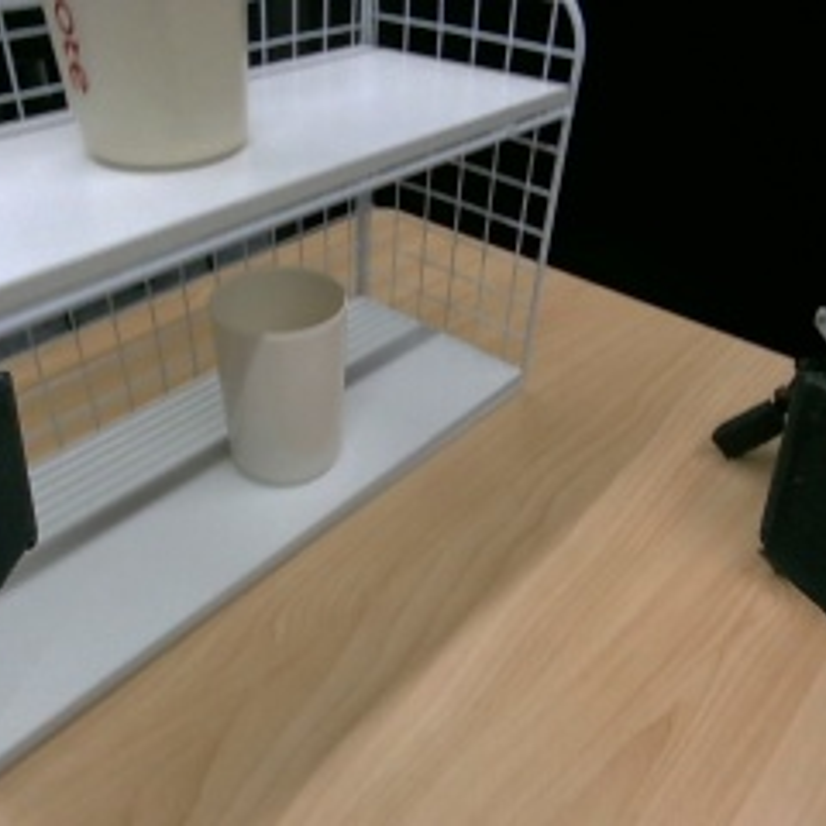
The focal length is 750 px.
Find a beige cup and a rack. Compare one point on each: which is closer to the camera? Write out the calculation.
Beige cup: pixel (280, 373), depth ≈ 36.8 cm
Rack: pixel (132, 345), depth ≈ 56.1 cm
Comparison: 36.8 < 56.1
Answer: beige cup
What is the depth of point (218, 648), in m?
0.357
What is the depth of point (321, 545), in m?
0.408
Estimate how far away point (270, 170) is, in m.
0.299
